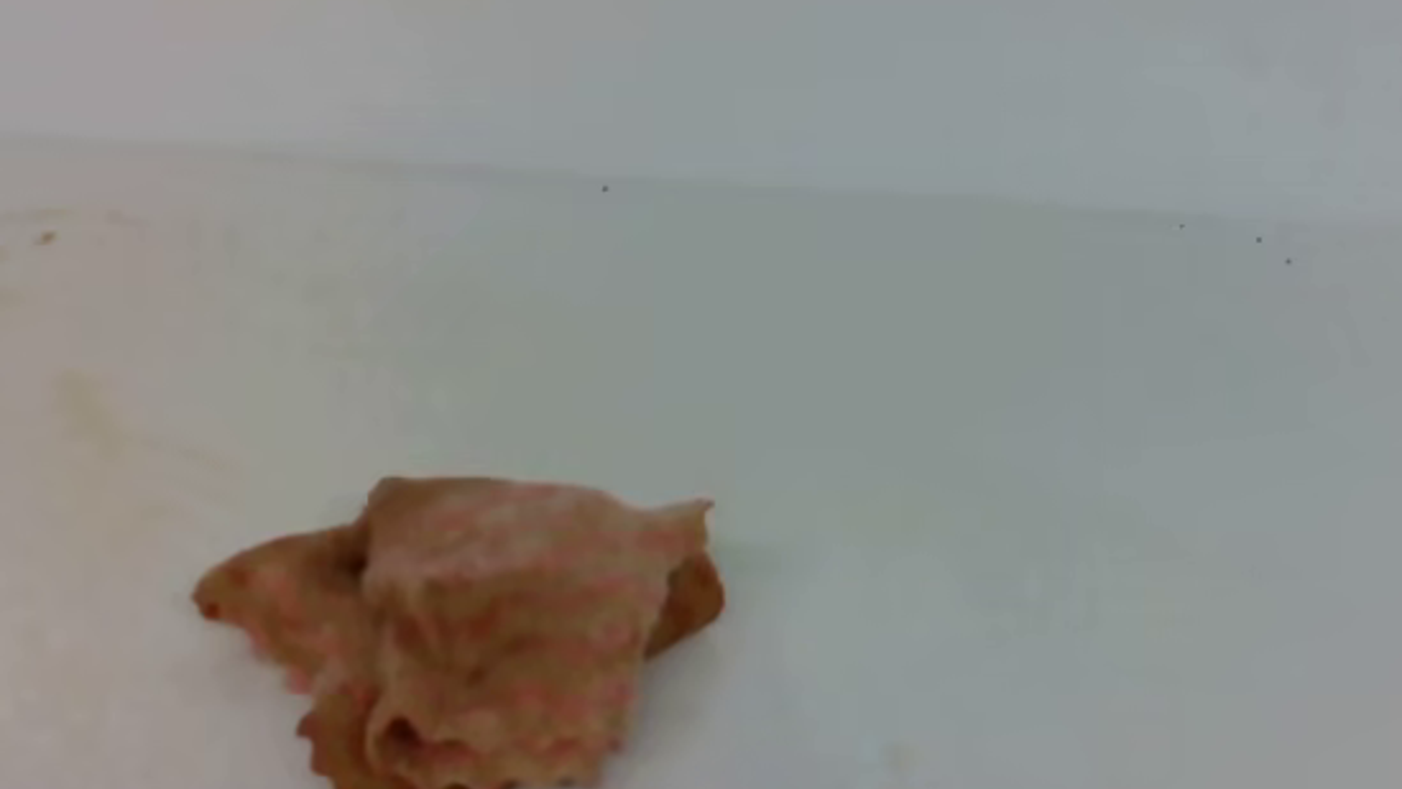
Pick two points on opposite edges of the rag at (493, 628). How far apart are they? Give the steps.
Real size: about 8.9 cm
Edges: (300, 725), (702, 524)
Size in the image = sqrt((702 - 300)^2 + (725 - 524)^2) = 449 px
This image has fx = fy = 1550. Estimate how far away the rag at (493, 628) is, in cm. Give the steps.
Depth = focal length * real size / size in the image = 1550 * 8.9 / 449 = 30.7 cm
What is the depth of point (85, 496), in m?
0.356
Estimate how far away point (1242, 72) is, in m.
0.453
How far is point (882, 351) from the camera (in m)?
0.415
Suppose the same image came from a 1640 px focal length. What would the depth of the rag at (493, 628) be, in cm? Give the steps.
Depth = focal length * real size / size in the image = 1640 * 8.9 / 449 = 32.5 cm
